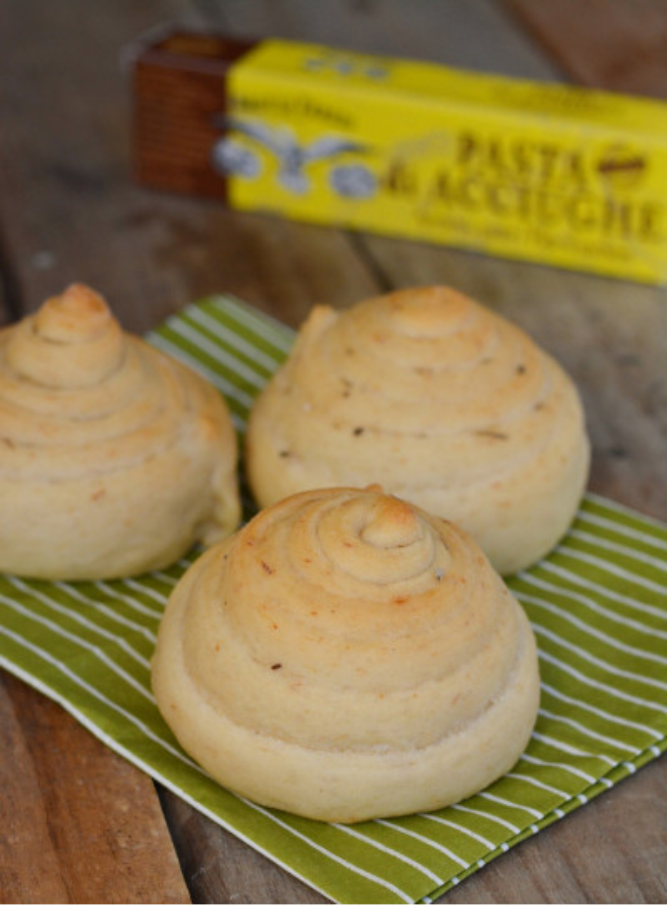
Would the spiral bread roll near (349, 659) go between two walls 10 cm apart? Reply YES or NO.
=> YES.
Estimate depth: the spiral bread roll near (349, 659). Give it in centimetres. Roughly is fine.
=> Approximately 38 cm.
